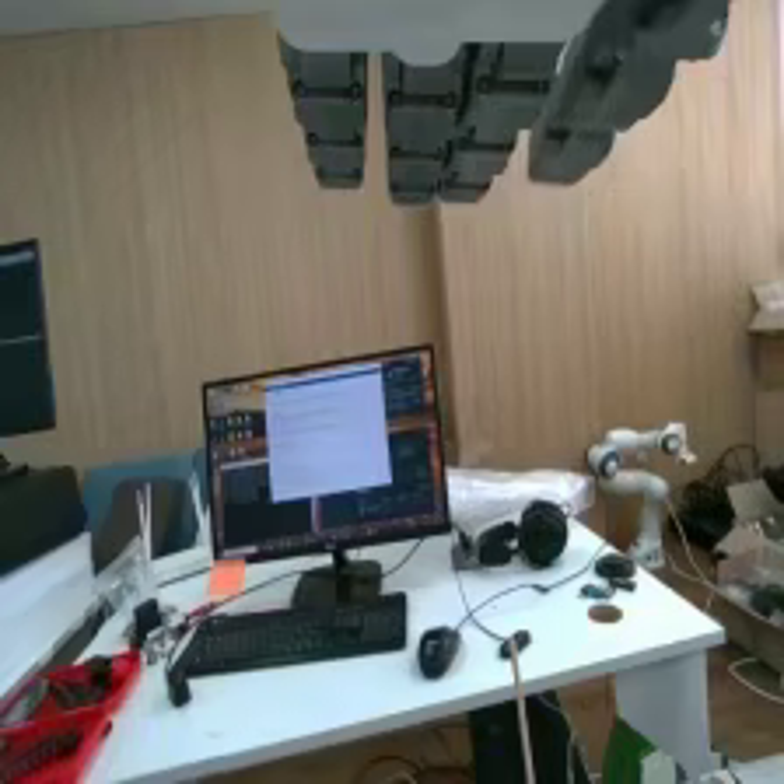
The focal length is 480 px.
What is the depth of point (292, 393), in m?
1.099
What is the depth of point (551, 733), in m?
1.031
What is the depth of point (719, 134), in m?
2.843
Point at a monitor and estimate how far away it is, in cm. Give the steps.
Location: (327, 449)
Endpoints: (212, 491), (442, 468)
Size in pixels = √((442 - 212)² + (491 - 468)²) = 231 px
Actual size ≈ 52.5 cm
Depth = focal length × actual size / size in pixels = 480 × 52.5 / 231 = 109.1 cm
